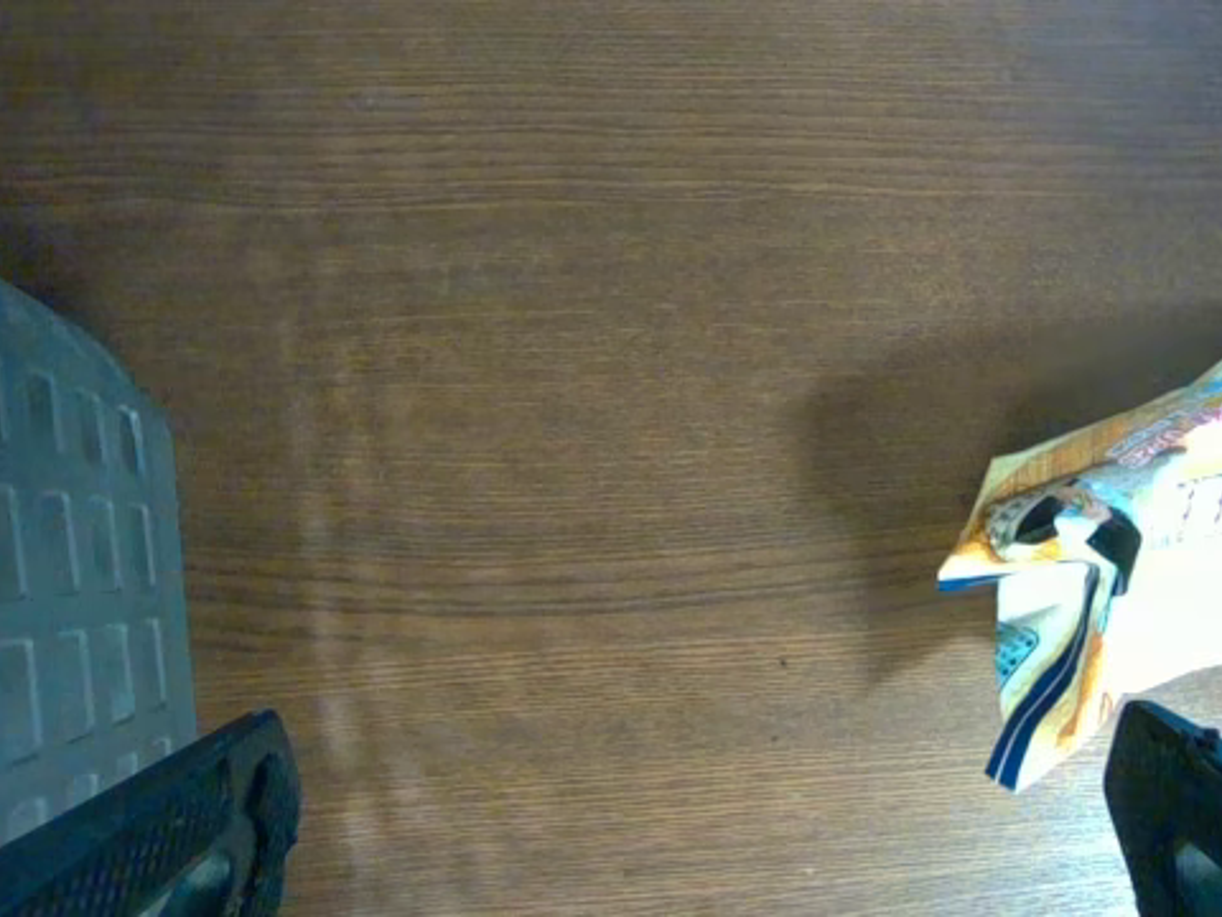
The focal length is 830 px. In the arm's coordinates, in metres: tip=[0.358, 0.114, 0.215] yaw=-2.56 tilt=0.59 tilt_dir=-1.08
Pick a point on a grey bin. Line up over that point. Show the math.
Grey bin: at (6, 587)
Going straight down, the gripper lands at: (666, 625)
Gap right in the picture: about -0.168 m
Gap up in the picture: about 0.014 m
Picture right, in the arm's axes = (cos(yaw), sin(yaw)) = (cos(-2.56), sin(-2.56)) = (-0.836, -0.549)
Picture up, in the arm's axes = (-sin(yaw), cos(yaw)) = (0.549, -0.836)
Move = gap right * picture right + gap up * picture up = -0.168 * (-0.836, -0.549) + 0.014 * (0.549, -0.836) = (0.148, 0.081) m
New position = tip + move = (0.358, 0.114) + (0.148, 0.081) = (0.506, 0.195) m
Distance to move = sqrt(0.148^2 + 0.081^2) = 0.169 m
Already lined up (within 0.02 m)? 0.169 >= 0.02, so no
